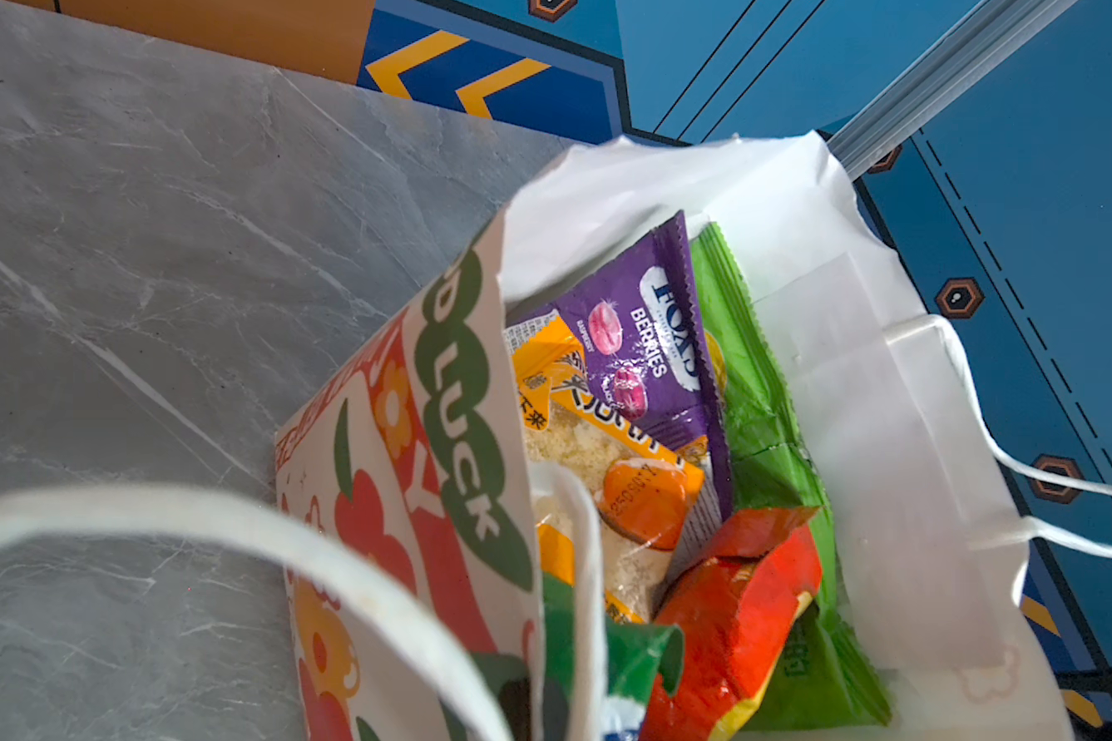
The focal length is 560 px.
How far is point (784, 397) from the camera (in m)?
0.206
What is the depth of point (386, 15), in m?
0.447
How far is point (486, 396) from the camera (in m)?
0.102
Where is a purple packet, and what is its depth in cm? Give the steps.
Location: (632, 314)
Opposite edges: (590, 387), (710, 363)
Size in the image = sqrt((710 - 590)^2 + (387 - 363)^2) = 122 px
Real size: about 4.2 cm
Distance from the camera = focal length * real size / size in the image = 560 * 4.2 / 122 = 19.3 cm
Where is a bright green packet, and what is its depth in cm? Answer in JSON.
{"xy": [827, 689], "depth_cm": 18.6}
